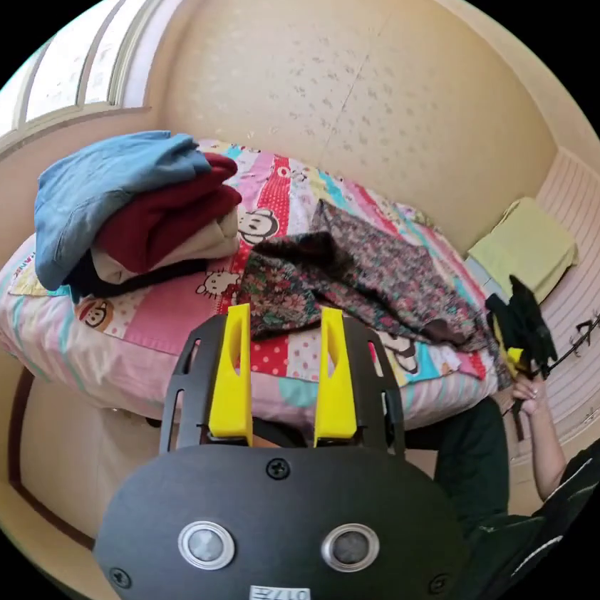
**Which is the far one, point (291, 153) or point (291, 216)?
1: point (291, 153)
2: point (291, 216)**
1

**What's the distance from my viewpoint to point (130, 257)?
1: 12.8 cm
2: 21.8 cm**
2

**distance camera point (381, 295)
1: 94.7 cm
2: 48.3 cm**
2

**How far is point (381, 295) located from point (368, 314)?
1: 9.6 cm
2: 6.1 cm**
2

**distance from camera to point (236, 199)?
1: 35.8 cm
2: 65.6 cm**
1

